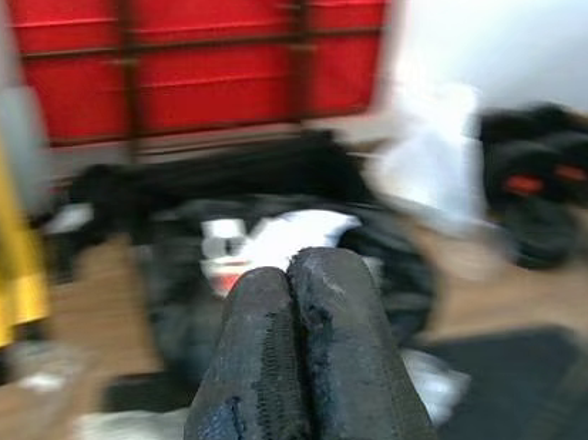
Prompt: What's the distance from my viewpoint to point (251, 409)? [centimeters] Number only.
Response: 6

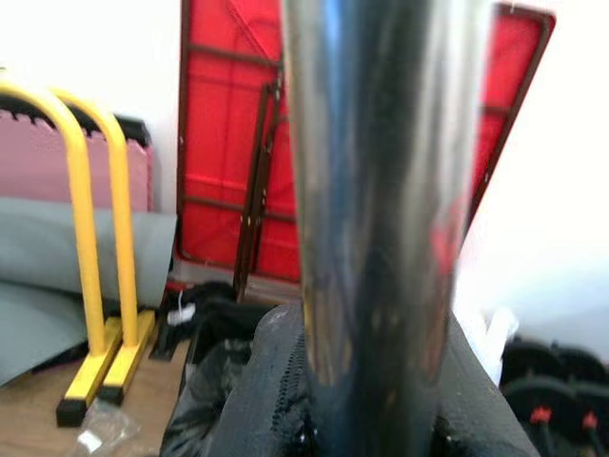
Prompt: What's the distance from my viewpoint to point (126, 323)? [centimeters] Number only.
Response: 105

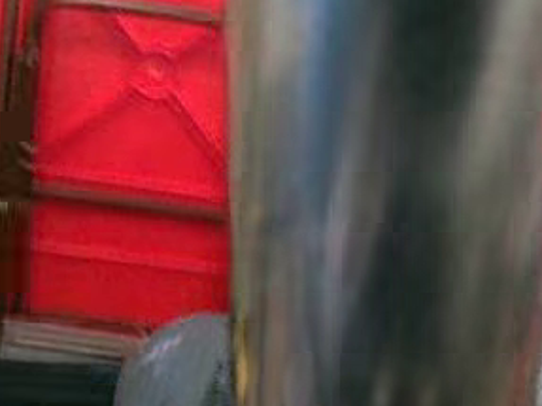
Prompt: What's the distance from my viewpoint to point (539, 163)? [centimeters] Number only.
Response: 5

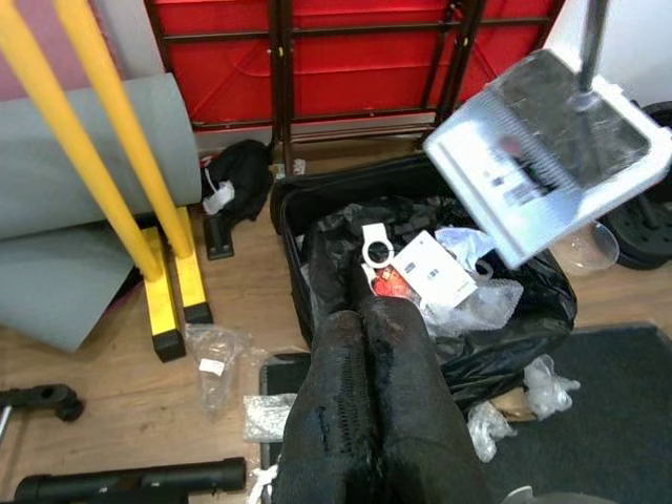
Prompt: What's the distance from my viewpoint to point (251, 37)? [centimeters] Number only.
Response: 84

